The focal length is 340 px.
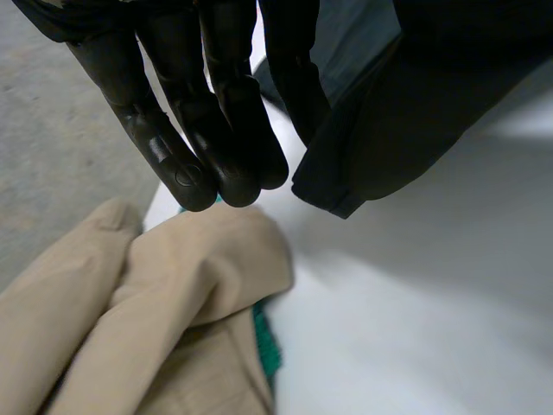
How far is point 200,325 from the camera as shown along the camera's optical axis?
0.188 metres

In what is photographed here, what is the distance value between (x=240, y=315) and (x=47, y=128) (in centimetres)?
39.6

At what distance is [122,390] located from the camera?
6.04 inches

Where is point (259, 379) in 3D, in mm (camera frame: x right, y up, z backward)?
(-9, -89, -176)

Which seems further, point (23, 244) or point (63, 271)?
point (23, 244)

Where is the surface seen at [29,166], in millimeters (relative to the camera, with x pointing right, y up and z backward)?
(-316, 56, -429)

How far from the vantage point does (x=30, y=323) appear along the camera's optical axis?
176 millimetres

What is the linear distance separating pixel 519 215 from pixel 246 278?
0.128m

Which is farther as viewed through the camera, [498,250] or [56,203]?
[56,203]

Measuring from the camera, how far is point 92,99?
447mm

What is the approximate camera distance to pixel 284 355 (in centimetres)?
18.5

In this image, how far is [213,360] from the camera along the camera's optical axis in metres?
0.175

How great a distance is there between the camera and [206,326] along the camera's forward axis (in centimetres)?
18.8

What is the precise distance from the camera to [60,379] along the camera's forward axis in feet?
0.548

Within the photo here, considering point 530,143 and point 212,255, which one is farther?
point 212,255

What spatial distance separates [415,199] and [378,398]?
89 mm

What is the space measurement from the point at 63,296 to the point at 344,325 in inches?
6.28

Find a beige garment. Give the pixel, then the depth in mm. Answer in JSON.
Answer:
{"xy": [174, 312], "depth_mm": 171}
